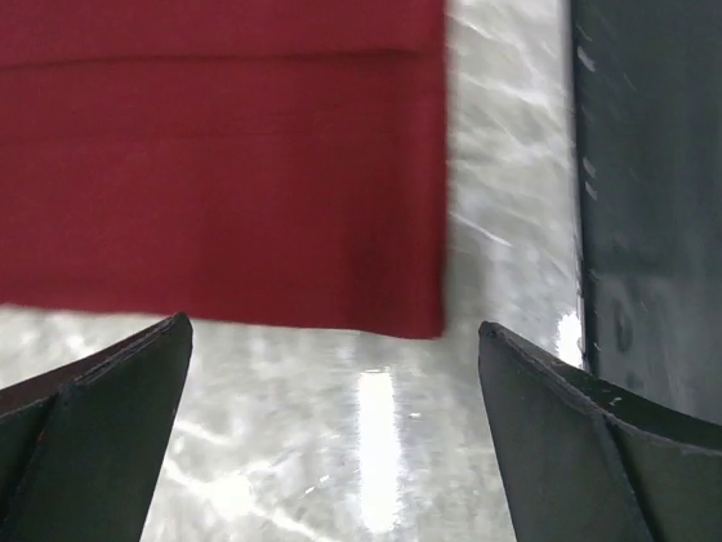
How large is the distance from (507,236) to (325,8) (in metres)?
0.155

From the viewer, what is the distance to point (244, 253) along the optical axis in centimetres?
27.6

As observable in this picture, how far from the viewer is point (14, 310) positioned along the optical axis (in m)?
0.312

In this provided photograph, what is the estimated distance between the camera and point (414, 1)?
10.24 inches

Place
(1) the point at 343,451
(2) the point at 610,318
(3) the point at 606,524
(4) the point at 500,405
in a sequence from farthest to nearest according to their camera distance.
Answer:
(1) the point at 343,451 → (2) the point at 610,318 → (4) the point at 500,405 → (3) the point at 606,524

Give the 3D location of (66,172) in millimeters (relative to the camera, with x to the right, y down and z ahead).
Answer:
(-179, -60, 301)

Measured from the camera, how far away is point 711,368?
224 millimetres

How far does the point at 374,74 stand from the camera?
0.263 m

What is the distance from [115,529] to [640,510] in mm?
98

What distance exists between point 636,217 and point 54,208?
1.054ft

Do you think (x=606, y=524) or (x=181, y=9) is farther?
(x=181, y=9)

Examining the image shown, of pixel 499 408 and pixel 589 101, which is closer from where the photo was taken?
pixel 499 408

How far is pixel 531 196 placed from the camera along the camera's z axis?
0.814 ft

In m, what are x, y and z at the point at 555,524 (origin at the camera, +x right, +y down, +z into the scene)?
(0.036, 0.047, 0.092)

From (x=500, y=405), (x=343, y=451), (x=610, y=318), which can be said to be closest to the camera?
(x=500, y=405)

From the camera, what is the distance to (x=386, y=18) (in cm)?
26.2

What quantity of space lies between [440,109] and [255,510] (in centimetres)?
23.5

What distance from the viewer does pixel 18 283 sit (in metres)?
0.306

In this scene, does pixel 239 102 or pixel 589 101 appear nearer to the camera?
pixel 589 101

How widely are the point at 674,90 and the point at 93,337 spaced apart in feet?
1.100

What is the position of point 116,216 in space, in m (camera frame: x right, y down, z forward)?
(-0.143, -0.032, 0.291)

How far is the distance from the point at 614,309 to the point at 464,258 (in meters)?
0.073

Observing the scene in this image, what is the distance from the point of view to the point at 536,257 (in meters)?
0.247
